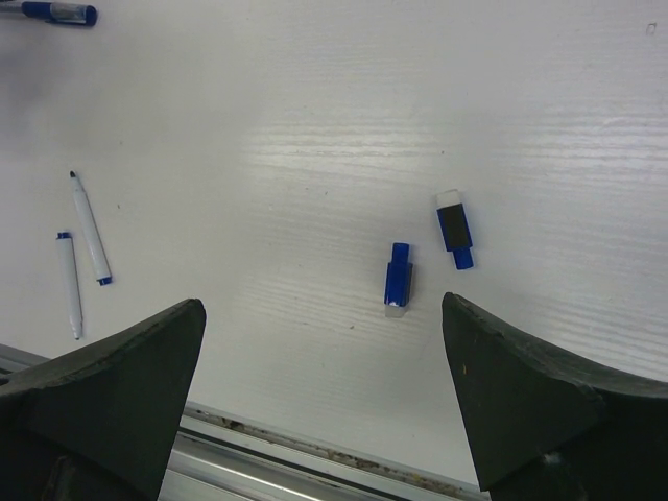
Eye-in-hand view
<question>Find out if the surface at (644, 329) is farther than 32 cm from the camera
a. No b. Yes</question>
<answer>a.</answer>
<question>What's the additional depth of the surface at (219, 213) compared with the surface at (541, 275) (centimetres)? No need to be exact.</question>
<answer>6 cm</answer>
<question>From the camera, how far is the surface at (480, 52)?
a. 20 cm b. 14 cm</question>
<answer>a.</answer>
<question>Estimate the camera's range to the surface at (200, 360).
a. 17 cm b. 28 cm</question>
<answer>b.</answer>
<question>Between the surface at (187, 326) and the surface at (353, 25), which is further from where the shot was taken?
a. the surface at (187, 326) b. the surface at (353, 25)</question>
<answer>b.</answer>
